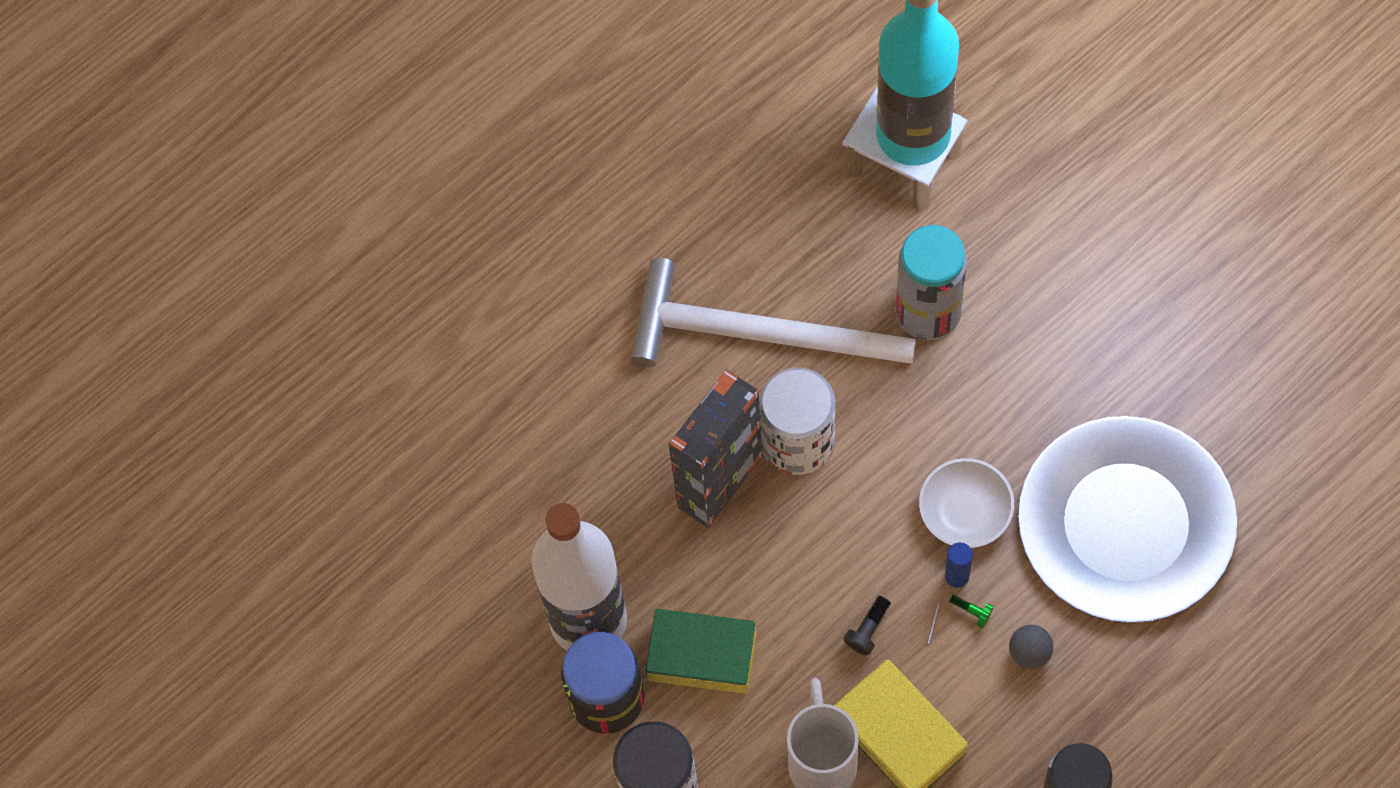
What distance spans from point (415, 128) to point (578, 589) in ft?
2.081

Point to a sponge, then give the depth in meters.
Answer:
(701,651), 2.803 meters

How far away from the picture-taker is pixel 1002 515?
2.866 m

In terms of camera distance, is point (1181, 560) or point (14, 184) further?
point (14, 184)

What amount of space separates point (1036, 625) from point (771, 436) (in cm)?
31.2

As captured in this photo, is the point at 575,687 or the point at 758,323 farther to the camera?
the point at 758,323

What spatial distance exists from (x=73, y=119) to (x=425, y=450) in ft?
1.771

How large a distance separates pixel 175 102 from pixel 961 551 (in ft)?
3.180

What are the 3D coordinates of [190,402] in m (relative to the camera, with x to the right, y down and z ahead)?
(-0.516, 0.009, 2.958)

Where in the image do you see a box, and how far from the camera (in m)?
(716, 448), 2.730 m

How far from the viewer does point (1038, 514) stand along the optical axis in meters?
2.865

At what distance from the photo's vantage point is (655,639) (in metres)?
2.809

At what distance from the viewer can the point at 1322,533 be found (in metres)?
2.859

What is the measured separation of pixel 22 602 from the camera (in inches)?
113.66

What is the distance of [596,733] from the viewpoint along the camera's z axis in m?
2.815

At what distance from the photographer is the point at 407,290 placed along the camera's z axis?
117.84 inches

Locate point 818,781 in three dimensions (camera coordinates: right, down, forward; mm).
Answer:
(110, 360, 2715)

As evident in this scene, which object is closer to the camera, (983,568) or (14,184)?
(983,568)

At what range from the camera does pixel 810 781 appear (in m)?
2.723
